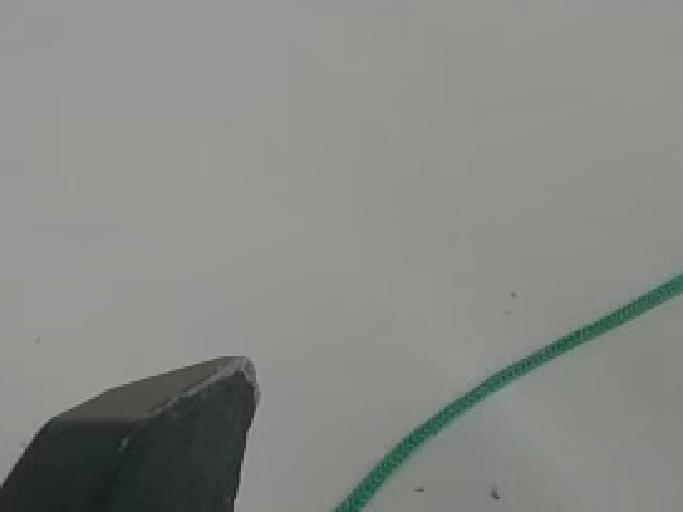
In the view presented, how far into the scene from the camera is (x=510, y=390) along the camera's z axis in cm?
16.4

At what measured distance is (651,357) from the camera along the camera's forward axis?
0.549ft

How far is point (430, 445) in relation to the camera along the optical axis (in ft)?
0.515

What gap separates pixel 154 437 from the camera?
0.257 feet

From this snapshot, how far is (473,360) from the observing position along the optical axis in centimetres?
16.9

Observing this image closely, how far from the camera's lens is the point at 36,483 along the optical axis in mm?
72

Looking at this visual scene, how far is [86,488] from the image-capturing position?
7.1cm

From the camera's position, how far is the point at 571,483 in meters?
0.151

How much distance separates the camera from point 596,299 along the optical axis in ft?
0.581
